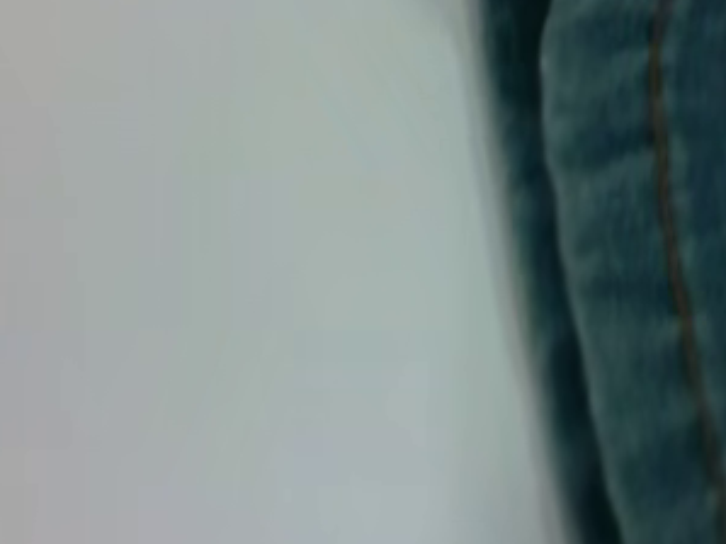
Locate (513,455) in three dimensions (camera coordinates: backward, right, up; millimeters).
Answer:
(-194, 20, -24)

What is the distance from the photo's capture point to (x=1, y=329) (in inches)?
7.08

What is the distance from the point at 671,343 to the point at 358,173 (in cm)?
4.8

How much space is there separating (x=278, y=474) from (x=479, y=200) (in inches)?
1.74

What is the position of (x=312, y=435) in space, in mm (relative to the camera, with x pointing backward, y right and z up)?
(-188, -6, -21)

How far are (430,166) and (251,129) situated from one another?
0.93 inches

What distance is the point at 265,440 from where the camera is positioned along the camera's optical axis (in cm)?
18.7

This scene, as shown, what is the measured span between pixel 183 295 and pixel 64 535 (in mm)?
32

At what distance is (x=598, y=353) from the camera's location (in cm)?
19.4

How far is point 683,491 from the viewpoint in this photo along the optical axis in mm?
197

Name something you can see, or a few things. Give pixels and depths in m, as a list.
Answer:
- stitched hem (644, 316): 0.196 m

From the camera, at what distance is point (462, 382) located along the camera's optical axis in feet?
0.63

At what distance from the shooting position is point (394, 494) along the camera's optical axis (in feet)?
0.62

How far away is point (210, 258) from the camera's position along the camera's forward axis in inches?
7.31

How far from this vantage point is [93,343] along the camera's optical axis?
0.598 ft
